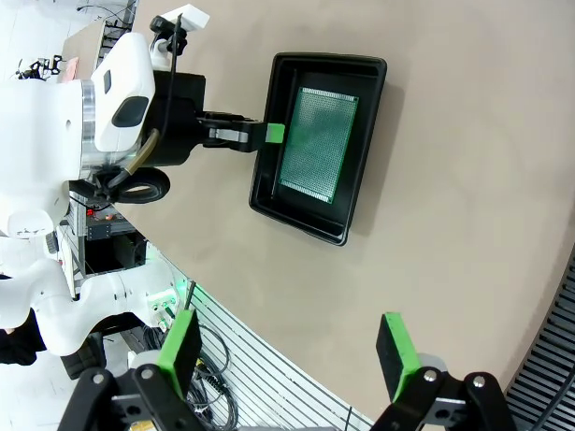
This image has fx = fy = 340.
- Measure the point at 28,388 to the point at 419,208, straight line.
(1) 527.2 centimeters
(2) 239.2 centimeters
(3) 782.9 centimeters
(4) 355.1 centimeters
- 4
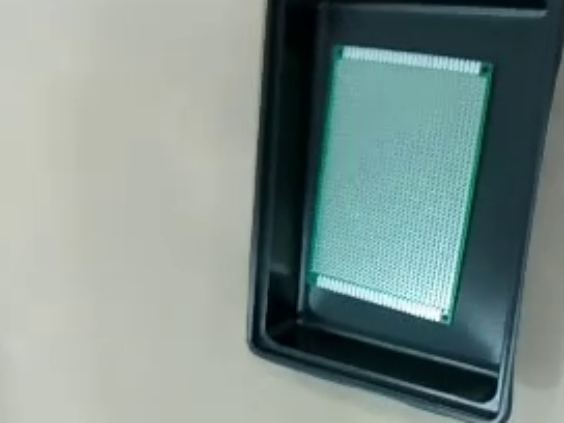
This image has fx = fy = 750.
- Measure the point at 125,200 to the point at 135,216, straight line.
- 1.3 centimeters
